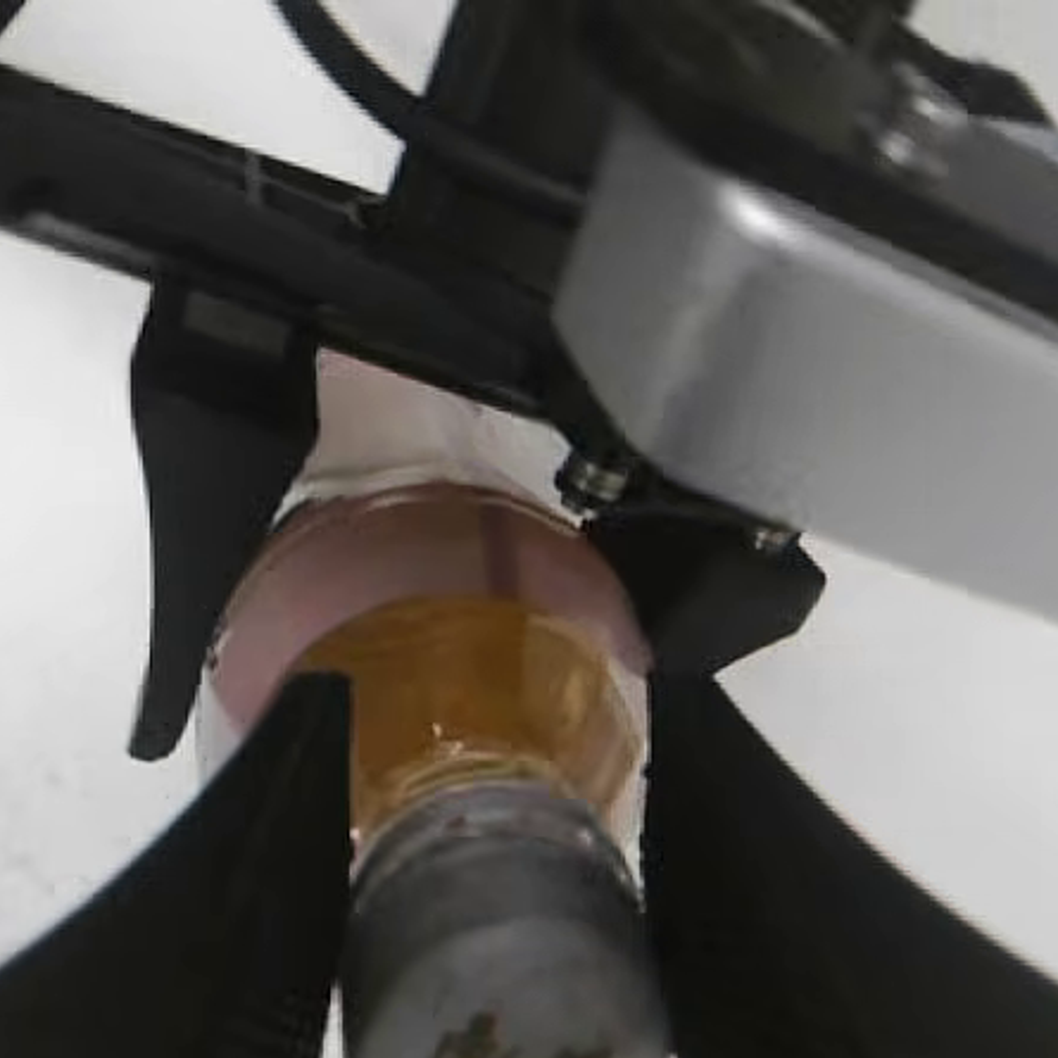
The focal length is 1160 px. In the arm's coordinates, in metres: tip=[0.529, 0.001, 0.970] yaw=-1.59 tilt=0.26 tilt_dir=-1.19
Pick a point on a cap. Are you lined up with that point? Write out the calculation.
Cap: pixel (509, 1025)
Spot straight below the gripper: (506, 770)
Error right in the picture ≈ -0.008 m
Error up in the picture ≈ -0.006 m
Picture right, in the arm's axes = (cos(yaw), sin(yaw)) = (cos(-1.59), sin(-1.59)) = (-0.019, -1.000)
Picture up, in the arm's axes = (-sin(yaw), cos(yaw)) = (1.000, -0.019)
Move = error right × picture right + error up × picture up = -0.008 × (-0.019, -1.000) + (-0.006) × (1.000, -0.019) = (-0.006, 0.008) m
Target = tip + move = (0.529, 0.001) + (-0.006, 0.008) = (0.523, 0.009) m
Distance to move = √((-0.006)² + 0.008²) = 0.010 m
Lined up (within 0.02 m)? 0.010 < 0.02, so yes
